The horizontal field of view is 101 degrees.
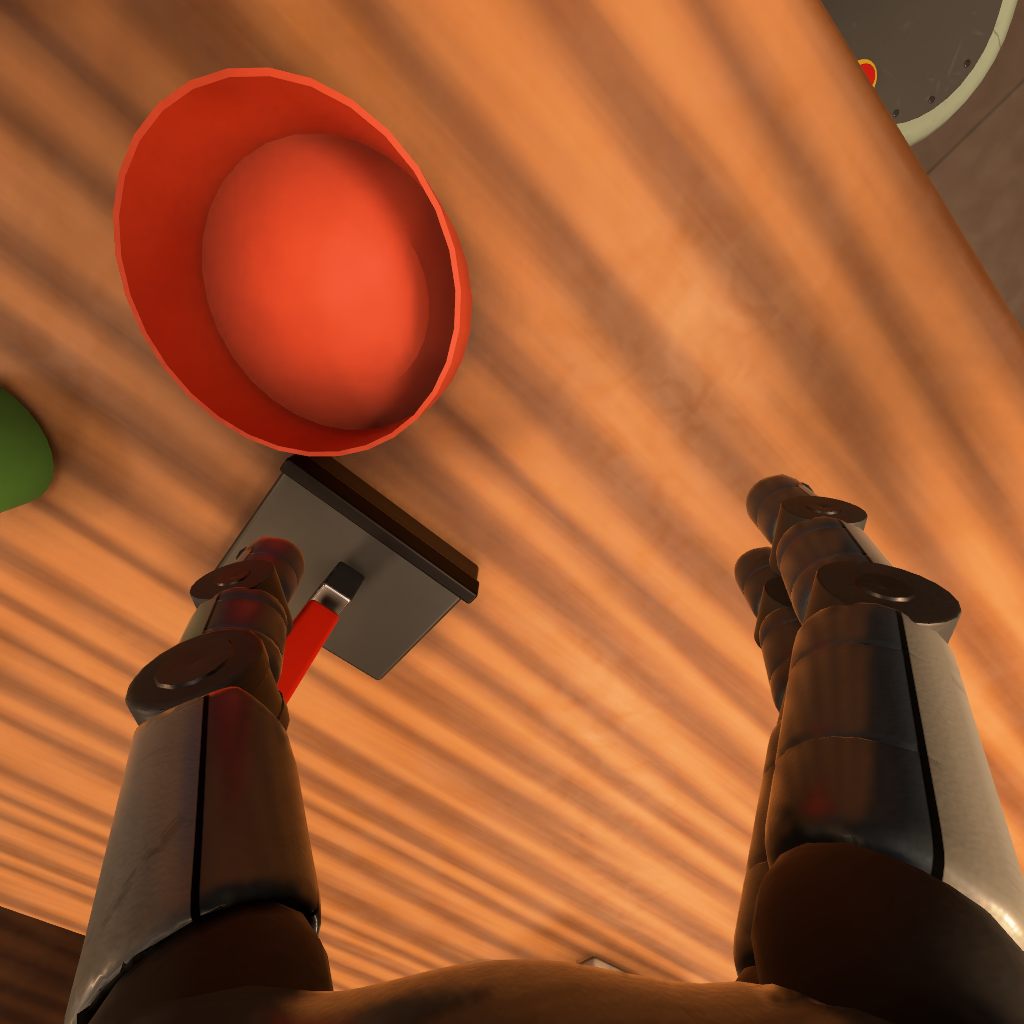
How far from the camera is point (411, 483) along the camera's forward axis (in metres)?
0.281

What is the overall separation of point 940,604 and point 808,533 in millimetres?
27

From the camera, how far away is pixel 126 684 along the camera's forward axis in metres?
0.355

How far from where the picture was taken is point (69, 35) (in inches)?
7.65

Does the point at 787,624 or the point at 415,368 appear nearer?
the point at 787,624

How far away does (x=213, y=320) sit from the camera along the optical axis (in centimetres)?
23.8

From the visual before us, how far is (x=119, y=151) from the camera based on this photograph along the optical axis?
0.693 feet

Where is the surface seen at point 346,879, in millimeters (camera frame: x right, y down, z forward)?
(-184, 409, 469)

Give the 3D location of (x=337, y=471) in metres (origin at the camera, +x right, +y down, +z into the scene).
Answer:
(-0.109, -0.025, 0.263)

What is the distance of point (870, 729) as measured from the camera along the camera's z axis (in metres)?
0.044

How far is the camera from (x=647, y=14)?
0.190 m

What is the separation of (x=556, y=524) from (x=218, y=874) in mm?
256

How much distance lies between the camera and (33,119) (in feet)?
0.678

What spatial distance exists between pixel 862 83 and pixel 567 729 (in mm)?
446

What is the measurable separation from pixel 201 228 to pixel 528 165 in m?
0.172

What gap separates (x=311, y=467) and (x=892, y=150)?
341 mm

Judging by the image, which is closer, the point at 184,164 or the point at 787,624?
the point at 787,624

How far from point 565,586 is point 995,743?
420 mm

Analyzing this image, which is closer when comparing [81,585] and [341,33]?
[341,33]

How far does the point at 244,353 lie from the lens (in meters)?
0.245

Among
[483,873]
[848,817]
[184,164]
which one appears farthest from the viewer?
[483,873]

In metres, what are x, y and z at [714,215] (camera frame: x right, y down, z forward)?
(0.105, -0.154, 0.219)

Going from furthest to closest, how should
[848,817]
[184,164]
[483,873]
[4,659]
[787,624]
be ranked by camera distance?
[483,873], [4,659], [184,164], [787,624], [848,817]
